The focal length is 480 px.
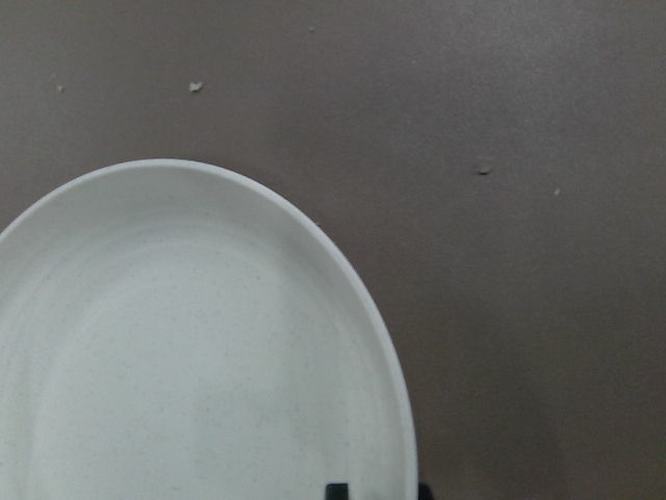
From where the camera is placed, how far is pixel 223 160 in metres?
0.199

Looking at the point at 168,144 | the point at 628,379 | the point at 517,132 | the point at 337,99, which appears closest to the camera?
the point at 628,379

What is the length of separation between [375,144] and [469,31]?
0.053 metres

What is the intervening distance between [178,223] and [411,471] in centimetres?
12.5

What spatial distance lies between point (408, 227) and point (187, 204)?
3.40 inches

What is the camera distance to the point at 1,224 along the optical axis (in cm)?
23.2

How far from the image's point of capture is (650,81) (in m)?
0.155

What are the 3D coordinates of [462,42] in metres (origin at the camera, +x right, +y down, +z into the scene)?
(0.047, -0.076, 0.177)

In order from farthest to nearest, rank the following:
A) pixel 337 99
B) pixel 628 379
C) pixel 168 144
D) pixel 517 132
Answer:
pixel 168 144 > pixel 337 99 > pixel 517 132 > pixel 628 379

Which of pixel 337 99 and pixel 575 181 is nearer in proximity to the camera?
pixel 575 181

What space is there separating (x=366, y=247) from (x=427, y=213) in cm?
2.5

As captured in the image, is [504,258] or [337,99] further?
[337,99]

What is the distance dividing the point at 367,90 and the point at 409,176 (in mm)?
39

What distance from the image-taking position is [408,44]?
183 mm

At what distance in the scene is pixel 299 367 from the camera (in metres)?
0.171

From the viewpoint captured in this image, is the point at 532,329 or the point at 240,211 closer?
the point at 532,329

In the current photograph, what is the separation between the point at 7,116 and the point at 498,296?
0.248 m

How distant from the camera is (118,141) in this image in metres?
0.218

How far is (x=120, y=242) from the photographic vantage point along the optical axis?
200 mm

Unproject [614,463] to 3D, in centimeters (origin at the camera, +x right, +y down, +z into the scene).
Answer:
(8.3, 6.3, 14.1)

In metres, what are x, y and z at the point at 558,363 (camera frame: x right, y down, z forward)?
(0.070, 0.036, 0.150)

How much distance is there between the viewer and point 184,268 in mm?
191

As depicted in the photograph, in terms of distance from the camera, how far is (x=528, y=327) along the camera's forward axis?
0.155 meters
